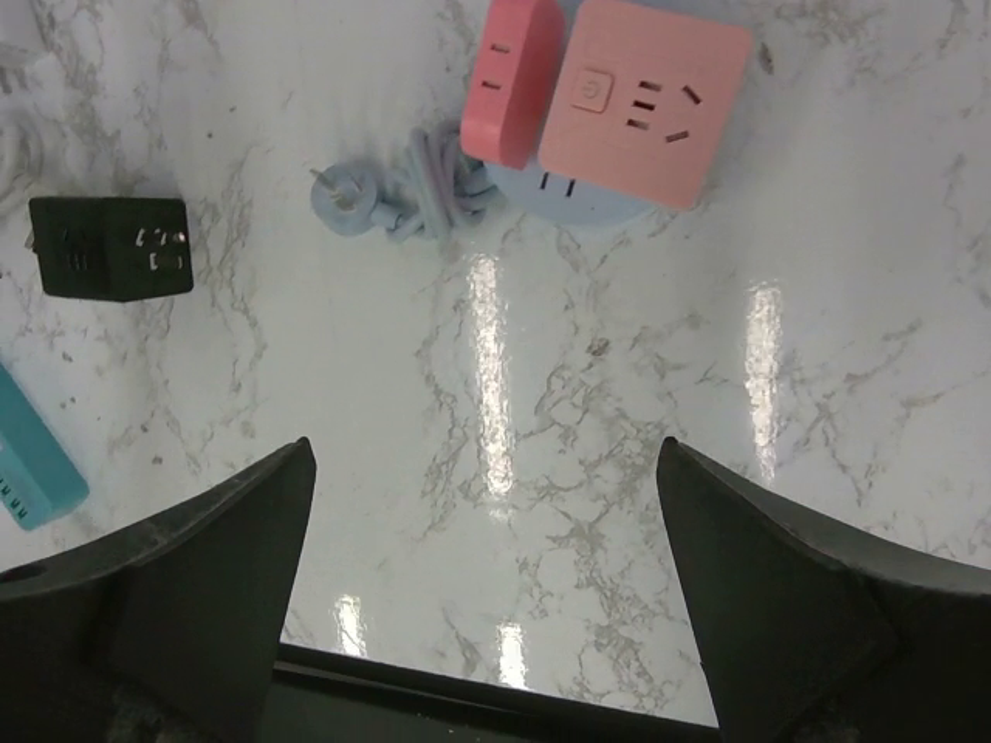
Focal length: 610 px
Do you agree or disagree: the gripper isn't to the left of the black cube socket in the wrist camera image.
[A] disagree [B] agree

B

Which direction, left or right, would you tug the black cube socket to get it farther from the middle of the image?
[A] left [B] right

A

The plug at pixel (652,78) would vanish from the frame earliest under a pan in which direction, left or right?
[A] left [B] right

A

